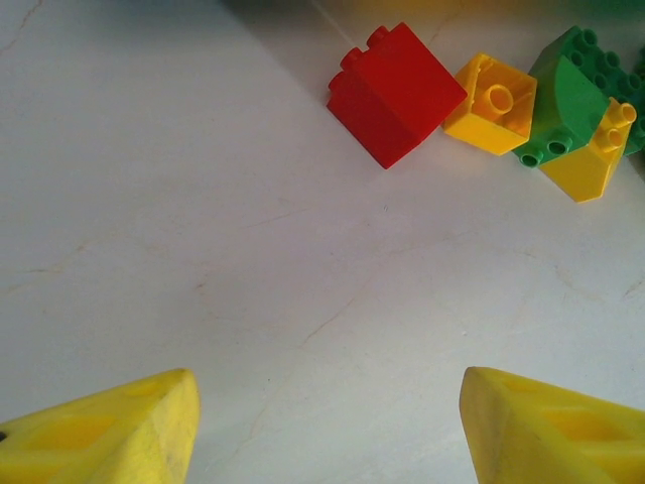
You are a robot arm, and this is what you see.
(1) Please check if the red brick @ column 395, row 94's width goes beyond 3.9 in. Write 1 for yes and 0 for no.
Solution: 0
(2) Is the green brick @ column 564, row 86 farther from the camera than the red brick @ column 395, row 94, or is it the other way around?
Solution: green brick
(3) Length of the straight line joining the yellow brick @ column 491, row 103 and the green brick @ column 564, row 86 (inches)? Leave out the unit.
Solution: 1.3
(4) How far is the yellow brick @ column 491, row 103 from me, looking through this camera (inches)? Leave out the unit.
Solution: 6.7
